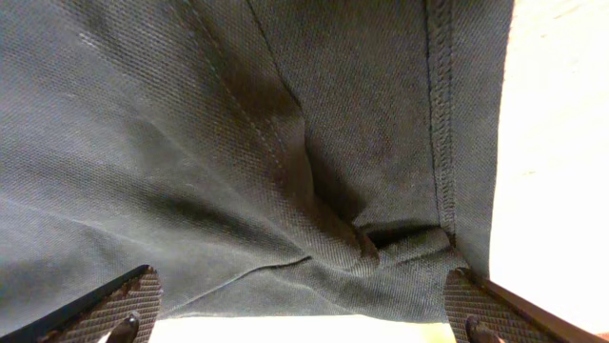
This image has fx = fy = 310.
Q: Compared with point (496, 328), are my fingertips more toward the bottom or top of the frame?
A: top
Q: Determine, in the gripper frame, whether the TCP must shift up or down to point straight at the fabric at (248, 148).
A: up
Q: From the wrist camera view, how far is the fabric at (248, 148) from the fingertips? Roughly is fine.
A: approx. 4 centimetres
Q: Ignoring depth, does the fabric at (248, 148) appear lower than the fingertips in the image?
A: no
